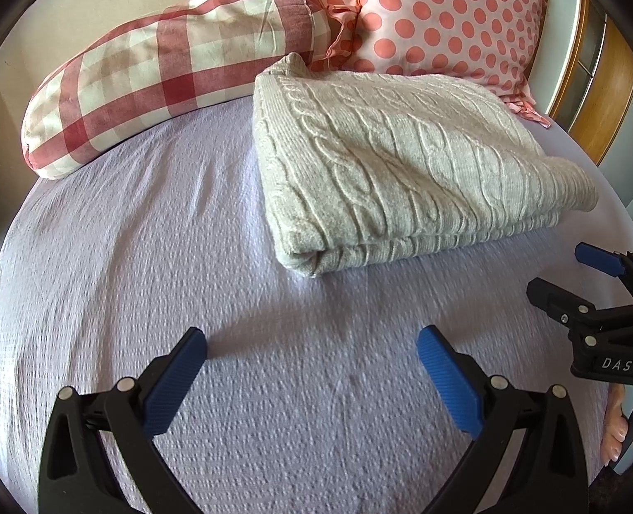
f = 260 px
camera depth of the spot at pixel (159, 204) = 15.6 centimeters
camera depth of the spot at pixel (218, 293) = 12.4 centimeters
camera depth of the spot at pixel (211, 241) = 13.9 centimeters
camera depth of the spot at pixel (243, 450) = 8.5 centimeters
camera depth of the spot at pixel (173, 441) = 8.3 centimeters
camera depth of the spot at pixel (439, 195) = 11.2 centimeters
